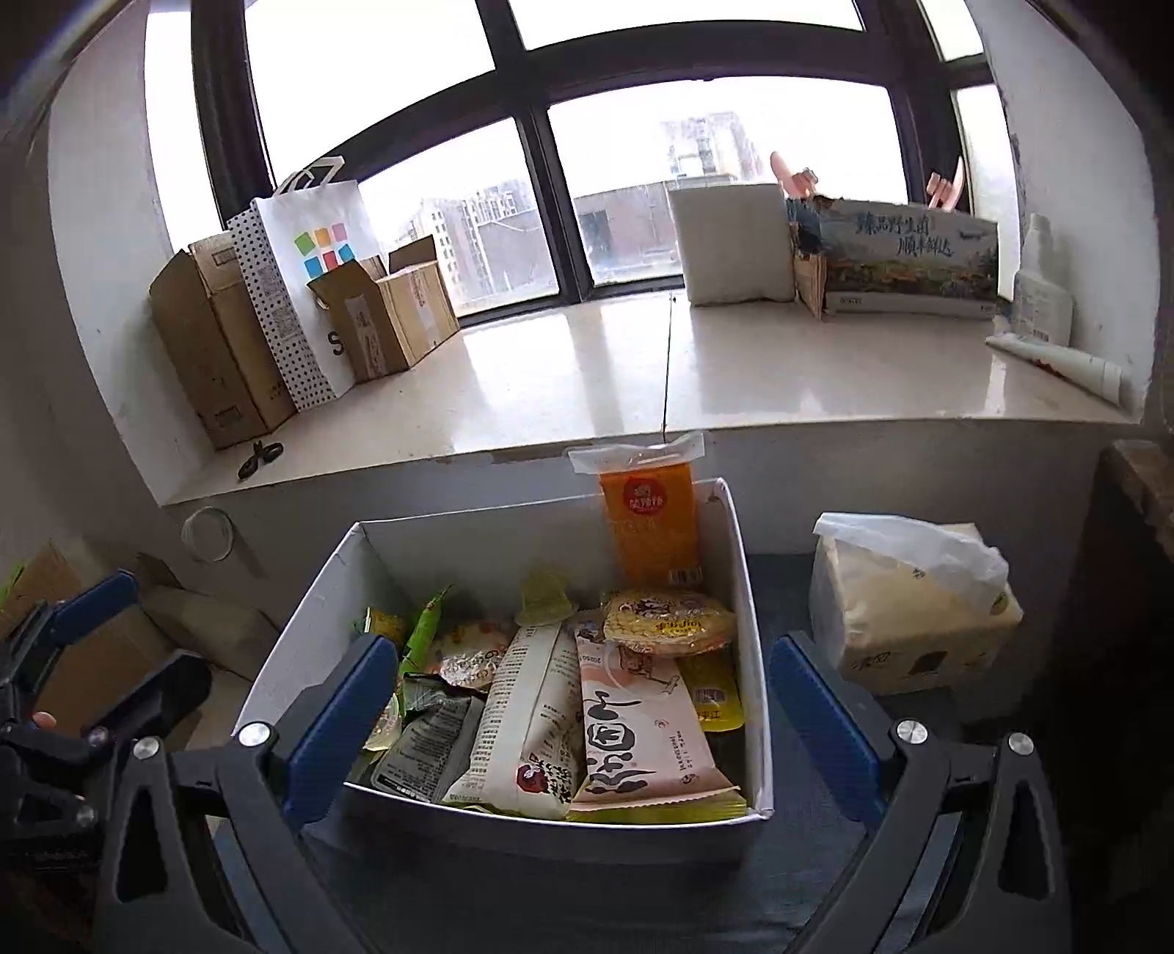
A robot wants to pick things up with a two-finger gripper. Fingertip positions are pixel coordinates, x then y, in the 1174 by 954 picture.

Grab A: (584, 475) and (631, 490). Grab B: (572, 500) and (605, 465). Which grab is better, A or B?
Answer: B

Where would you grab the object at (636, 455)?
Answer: [[569, 492], [715, 470]]

